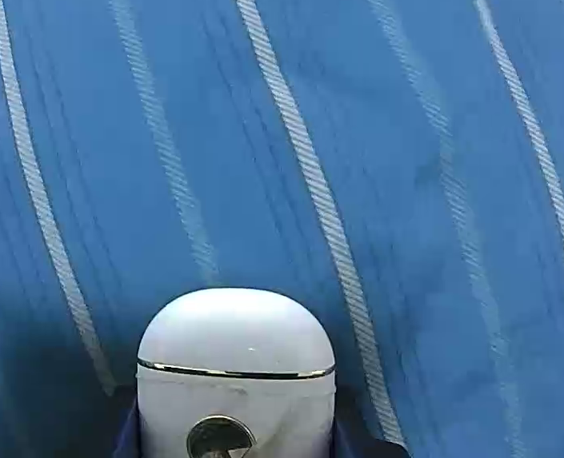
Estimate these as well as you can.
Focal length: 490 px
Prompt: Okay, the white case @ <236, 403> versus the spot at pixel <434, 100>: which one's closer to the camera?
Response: the white case @ <236, 403>

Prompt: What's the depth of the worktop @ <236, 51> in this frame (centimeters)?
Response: 11.9 cm

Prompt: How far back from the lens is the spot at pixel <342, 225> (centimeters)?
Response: 11.9 cm

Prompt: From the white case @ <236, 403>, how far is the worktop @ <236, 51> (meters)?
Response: 0.084 m

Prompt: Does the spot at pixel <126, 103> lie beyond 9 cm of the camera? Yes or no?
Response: yes

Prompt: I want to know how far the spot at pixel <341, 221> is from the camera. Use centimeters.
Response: 11.9 cm

